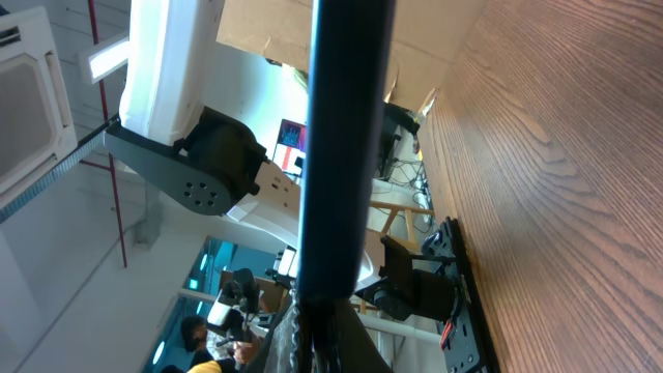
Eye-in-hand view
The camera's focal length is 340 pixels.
* **3D distance between the surface at (27, 212) and the surface at (242, 191):** 3.73 m
* **3D distance between the surface at (47, 57) and the surface at (128, 190):** 2.33 m
* **3D distance between the surface at (39, 247) and the surface at (337, 123):** 4.25 m
* **the surface at (337, 123) depth value:** 0.06 m
* **the surface at (39, 247) z-depth:** 3.22 m
* **the surface at (128, 190) compared to the surface at (47, 57), nearer:** the surface at (47, 57)
* **the surface at (411, 169) depth estimate:** 3.35 m
